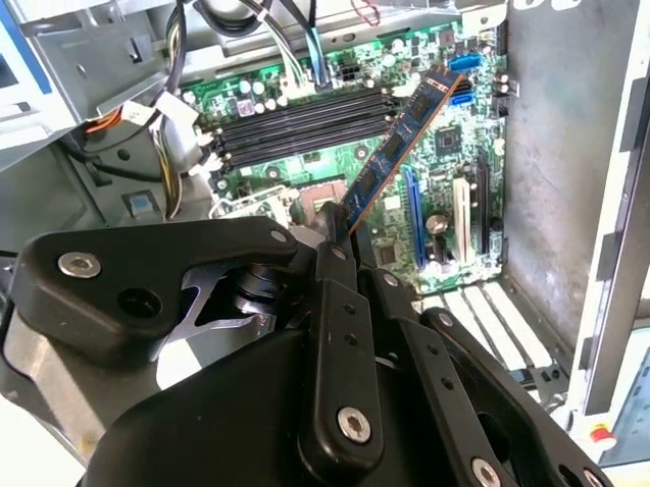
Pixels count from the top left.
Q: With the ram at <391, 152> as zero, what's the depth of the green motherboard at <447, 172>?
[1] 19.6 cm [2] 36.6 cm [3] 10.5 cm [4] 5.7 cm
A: 1
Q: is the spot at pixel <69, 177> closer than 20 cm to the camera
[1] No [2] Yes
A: 1
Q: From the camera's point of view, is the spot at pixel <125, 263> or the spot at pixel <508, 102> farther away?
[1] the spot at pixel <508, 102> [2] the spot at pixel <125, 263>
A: 1
